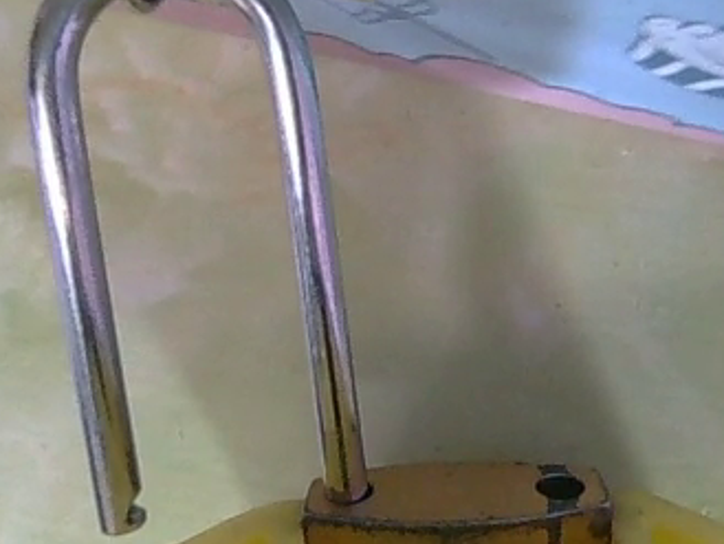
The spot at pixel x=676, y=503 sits 9.4 centimeters from the camera.
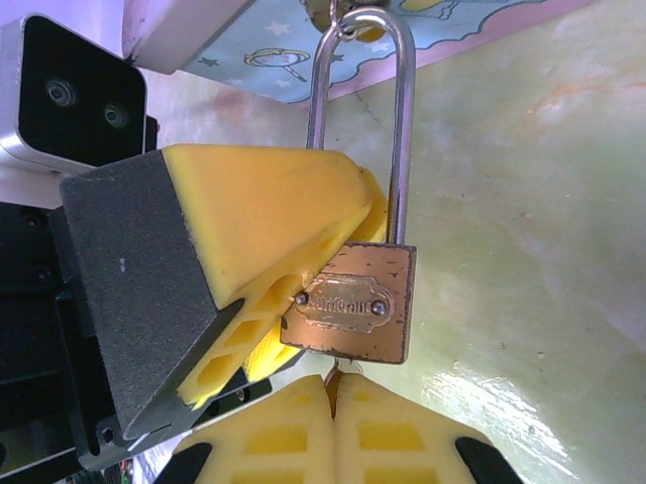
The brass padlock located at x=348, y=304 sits 8.6 centimeters from the camera.
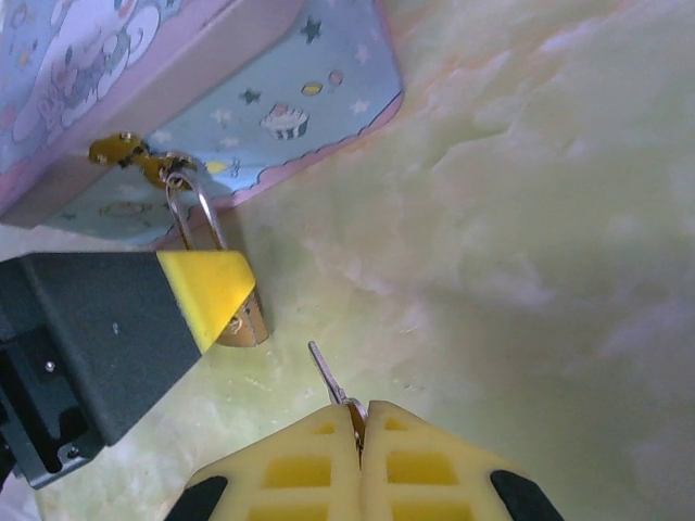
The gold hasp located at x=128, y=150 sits 14.5 centimeters from the camera.
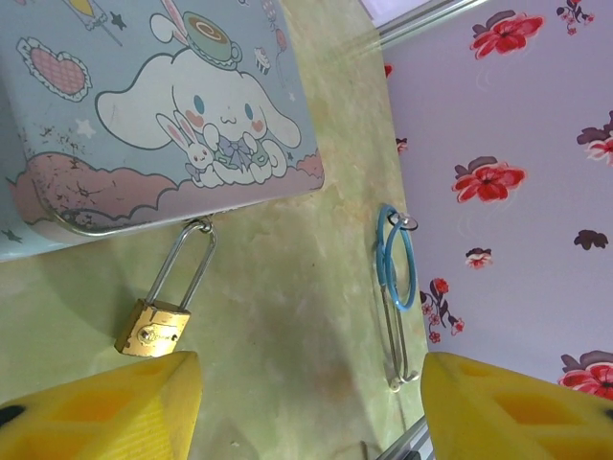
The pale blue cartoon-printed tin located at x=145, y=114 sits 13.4 centimeters from the camera.
